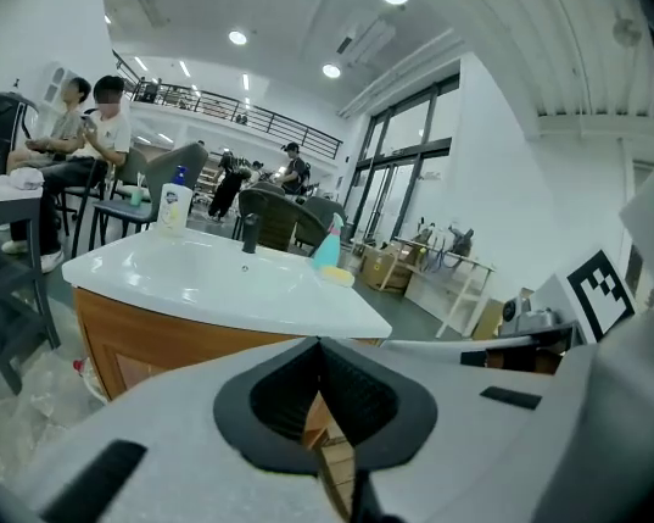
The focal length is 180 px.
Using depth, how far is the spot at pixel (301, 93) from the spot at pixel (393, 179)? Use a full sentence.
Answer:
Measured in 3D, the distance from the spot at pixel (301, 93) to the spot at pixel (393, 179) is 4.62 m.
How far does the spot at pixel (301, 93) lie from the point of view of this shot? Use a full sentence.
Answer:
The range from the camera to the spot at pixel (301, 93) is 4.75 m.
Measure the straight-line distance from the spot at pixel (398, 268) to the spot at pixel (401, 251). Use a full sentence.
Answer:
The direct distance between the spot at pixel (398, 268) and the spot at pixel (401, 251) works out to 0.24 m.
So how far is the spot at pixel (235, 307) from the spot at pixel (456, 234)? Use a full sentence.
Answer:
Measured point to point, the spot at pixel (235, 307) and the spot at pixel (456, 234) are 2.00 m apart.
